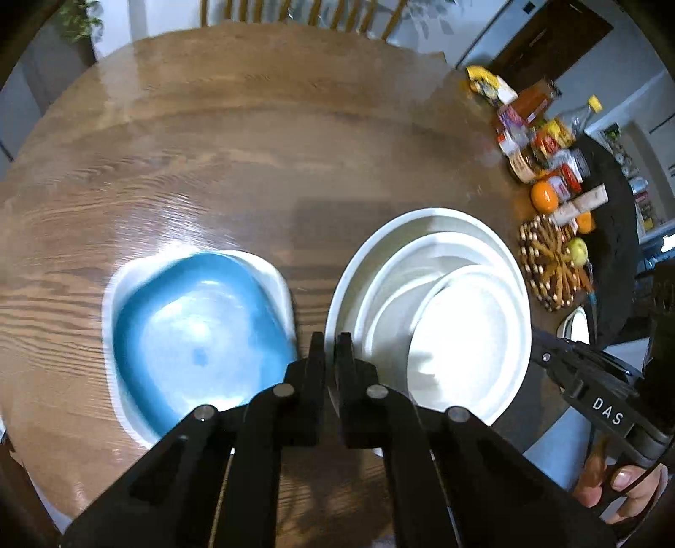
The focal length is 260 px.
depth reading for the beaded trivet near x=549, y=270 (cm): 29.3
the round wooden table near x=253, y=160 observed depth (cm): 23.0
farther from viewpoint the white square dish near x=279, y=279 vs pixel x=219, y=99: pixel x=219, y=99
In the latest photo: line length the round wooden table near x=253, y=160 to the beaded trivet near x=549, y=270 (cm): 41.6
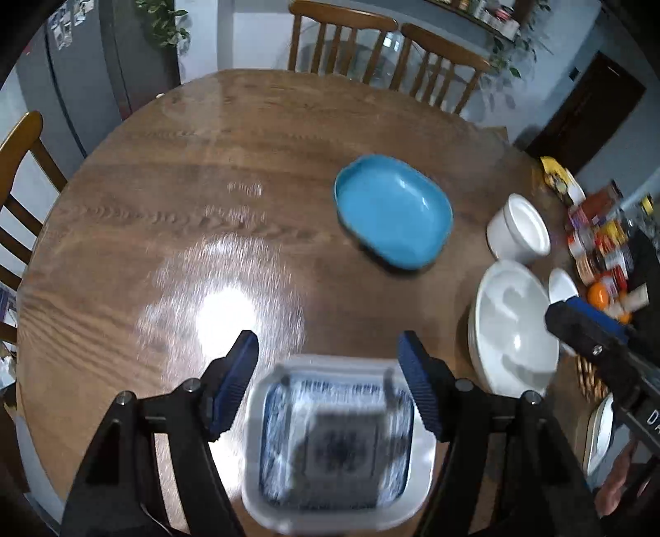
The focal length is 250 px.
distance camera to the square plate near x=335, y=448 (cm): 16.0
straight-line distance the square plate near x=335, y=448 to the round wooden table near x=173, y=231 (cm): 24.5
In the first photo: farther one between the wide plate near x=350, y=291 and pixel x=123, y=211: pixel x=123, y=211
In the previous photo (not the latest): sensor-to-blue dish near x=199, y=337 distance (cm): 16.9
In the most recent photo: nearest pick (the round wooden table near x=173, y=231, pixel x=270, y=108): round wooden table near x=173, y=231
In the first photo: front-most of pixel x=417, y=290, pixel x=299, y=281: pixel x=417, y=290
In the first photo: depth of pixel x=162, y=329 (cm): 15.9
